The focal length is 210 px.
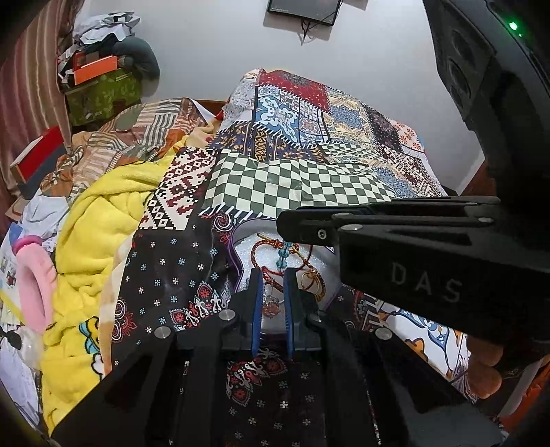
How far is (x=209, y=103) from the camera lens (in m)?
0.744

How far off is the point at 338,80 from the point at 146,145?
122.9cm

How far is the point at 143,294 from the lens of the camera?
15.9 cm

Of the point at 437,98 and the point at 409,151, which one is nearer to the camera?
the point at 409,151

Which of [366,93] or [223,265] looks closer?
[223,265]

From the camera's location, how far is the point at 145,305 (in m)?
0.154

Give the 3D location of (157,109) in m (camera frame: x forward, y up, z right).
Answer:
(0.703, 0.473, -0.500)

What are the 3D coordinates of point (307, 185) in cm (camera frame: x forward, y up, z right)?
(26.4, 4.6, 4.0)

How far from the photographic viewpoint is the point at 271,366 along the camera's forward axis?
130 mm

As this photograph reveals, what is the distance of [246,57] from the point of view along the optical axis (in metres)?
1.043

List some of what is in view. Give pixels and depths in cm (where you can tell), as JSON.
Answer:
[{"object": "white tray", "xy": [328, 261], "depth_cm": 17.8}, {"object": "red cord bracelet", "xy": [265, 246]}, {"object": "small reddish pendant", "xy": [272, 303]}, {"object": "patchwork bedspread", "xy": [309, 179], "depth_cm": 27.6}]

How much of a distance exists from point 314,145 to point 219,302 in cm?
42.2

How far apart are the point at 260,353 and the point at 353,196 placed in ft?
0.676

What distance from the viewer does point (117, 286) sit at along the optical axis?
161mm

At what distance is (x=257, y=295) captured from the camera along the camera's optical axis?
94 mm

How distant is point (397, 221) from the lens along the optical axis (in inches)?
2.46

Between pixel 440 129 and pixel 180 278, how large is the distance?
203.1cm

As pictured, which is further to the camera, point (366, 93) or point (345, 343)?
point (366, 93)
